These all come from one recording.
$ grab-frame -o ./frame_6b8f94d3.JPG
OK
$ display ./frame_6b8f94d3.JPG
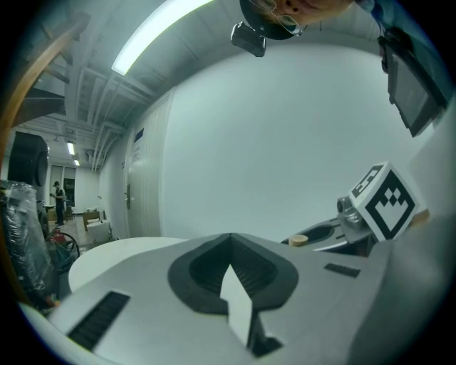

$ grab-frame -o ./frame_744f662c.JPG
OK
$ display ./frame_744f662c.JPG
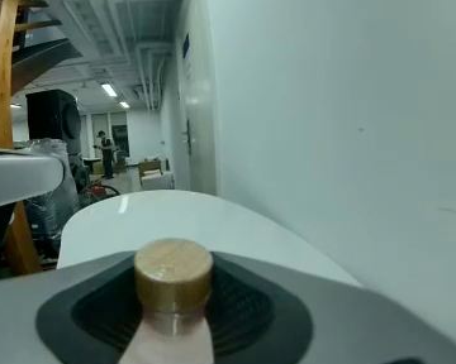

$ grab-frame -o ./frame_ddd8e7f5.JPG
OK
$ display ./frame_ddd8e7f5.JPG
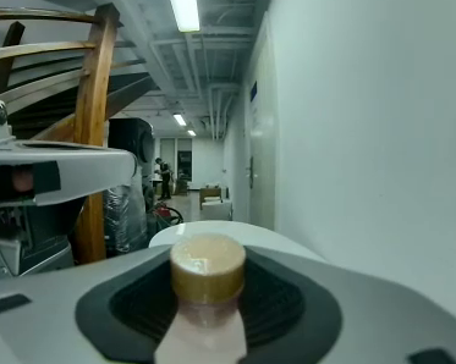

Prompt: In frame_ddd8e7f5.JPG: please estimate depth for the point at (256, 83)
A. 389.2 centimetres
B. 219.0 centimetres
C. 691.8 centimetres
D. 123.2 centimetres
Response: D.

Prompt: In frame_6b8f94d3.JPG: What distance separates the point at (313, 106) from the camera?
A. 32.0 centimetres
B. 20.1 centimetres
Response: A.

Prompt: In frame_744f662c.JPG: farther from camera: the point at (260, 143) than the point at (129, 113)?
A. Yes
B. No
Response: B.

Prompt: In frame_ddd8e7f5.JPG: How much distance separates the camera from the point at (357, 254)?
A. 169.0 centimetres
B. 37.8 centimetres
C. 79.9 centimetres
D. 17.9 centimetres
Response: B.

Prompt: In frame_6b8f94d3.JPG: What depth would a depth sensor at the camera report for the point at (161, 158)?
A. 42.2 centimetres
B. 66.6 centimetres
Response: B.

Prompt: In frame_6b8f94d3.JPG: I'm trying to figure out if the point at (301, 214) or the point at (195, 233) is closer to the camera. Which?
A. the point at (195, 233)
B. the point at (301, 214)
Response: B.

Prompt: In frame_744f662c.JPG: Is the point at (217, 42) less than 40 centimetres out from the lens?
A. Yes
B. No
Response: B.

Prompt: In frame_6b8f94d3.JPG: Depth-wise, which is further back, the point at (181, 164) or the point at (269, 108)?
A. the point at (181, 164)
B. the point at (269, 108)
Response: A.

